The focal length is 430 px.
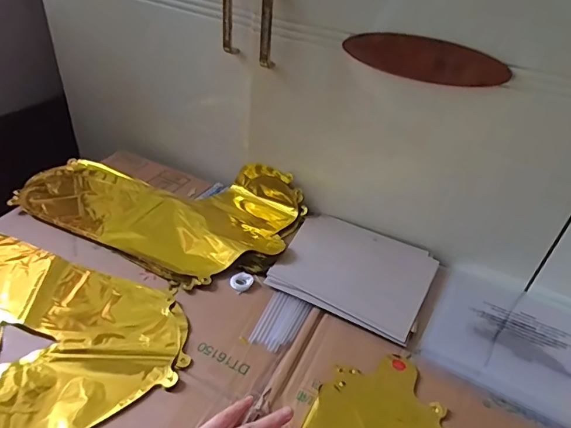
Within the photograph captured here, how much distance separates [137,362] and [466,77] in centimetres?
49.8

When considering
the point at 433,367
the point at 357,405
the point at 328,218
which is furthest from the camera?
the point at 328,218

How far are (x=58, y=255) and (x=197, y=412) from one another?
29.9 centimetres

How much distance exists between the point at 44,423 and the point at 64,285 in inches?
6.72

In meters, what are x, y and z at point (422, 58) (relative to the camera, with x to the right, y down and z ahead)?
(0.166, -0.189, 0.519)

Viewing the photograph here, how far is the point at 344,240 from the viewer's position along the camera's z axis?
650 mm

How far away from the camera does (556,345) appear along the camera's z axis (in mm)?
539

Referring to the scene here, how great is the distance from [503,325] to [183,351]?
403 millimetres

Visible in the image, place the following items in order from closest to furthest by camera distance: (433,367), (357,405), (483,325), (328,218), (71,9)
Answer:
(357,405) < (433,367) < (483,325) < (328,218) < (71,9)

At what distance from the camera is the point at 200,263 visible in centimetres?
58.1

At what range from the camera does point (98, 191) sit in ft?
2.385

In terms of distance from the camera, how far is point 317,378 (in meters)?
0.467

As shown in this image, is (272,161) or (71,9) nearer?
(272,161)

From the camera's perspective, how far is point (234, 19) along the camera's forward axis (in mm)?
602

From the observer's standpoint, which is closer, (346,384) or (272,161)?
(346,384)

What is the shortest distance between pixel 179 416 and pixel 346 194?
458mm

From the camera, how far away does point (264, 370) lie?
18.50 inches

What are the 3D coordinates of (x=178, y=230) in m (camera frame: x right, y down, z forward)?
(-0.156, 0.023, 0.623)

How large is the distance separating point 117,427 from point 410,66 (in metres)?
0.513

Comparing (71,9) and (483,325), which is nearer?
(483,325)

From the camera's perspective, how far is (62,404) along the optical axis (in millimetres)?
418

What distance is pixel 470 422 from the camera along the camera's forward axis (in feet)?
1.453

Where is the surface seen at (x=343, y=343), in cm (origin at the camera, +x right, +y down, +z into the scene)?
(6.8, 15.3, 50.7)
